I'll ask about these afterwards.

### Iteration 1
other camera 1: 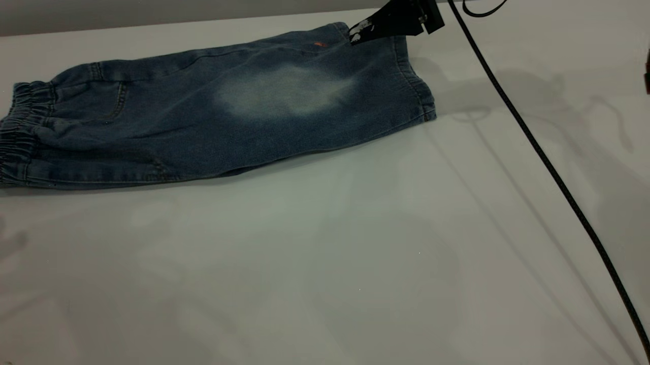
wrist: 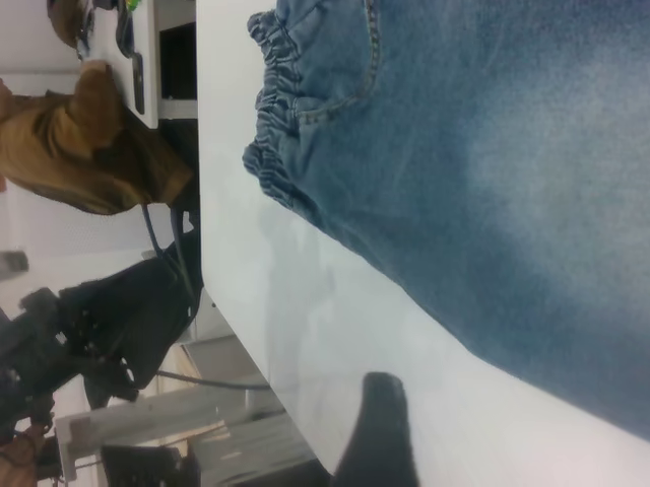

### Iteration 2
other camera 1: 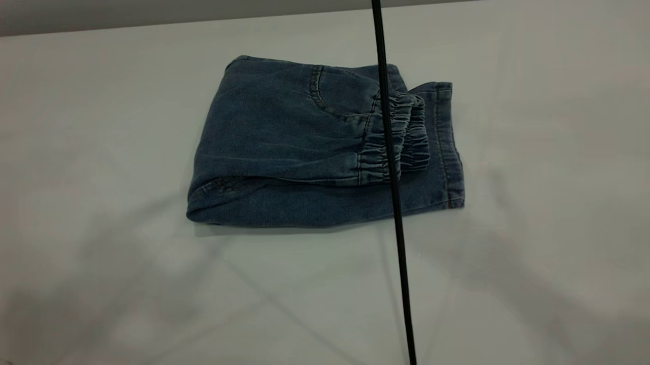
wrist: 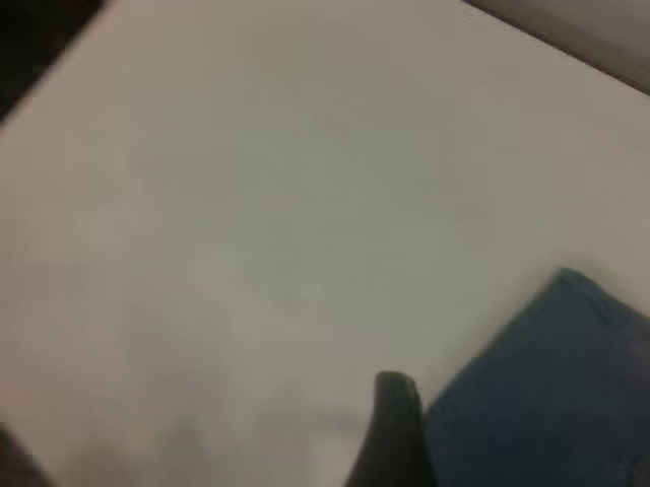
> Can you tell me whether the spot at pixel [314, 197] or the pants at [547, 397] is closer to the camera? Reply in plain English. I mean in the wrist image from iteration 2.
It's the pants at [547, 397].
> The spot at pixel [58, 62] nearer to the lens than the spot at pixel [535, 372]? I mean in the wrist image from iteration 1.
no
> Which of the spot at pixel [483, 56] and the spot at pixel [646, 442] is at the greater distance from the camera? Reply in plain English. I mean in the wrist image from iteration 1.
The spot at pixel [483, 56] is deeper.
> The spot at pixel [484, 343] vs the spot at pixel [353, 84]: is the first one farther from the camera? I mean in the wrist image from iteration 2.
no
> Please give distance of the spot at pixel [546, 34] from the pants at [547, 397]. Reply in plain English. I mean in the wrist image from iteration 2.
approx 31.0 cm
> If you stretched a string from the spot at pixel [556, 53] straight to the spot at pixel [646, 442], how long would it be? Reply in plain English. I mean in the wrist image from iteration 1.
They're about 15.8 cm apart.
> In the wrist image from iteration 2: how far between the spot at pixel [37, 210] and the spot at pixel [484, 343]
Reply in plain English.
Close to 43.3 cm.
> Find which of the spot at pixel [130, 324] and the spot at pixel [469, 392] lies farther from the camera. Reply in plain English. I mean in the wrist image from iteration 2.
Farther: the spot at pixel [130, 324]
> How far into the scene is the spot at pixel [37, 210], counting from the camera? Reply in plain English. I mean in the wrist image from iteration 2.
It's 60.2 cm away.
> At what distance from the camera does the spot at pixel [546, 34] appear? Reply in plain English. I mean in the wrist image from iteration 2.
It's roughly 54.1 cm from the lens.
